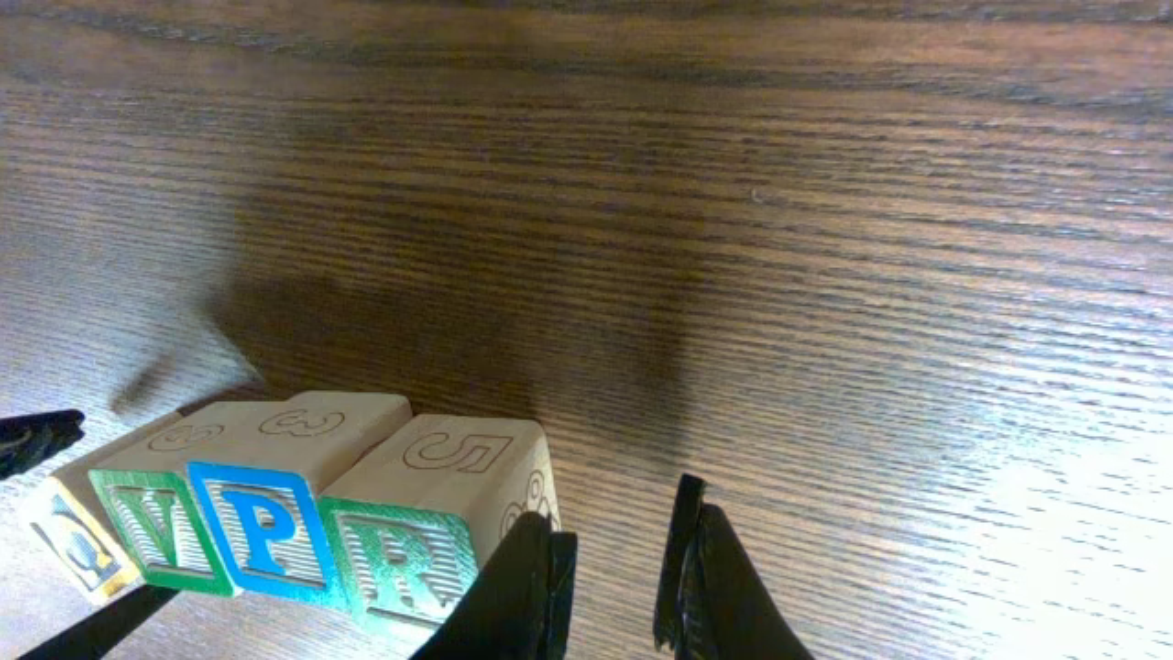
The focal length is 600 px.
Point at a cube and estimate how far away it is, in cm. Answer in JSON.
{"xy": [422, 510], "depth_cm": 9.2}
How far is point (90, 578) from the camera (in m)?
0.140
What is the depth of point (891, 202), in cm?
8.3
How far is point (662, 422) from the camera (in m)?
0.108
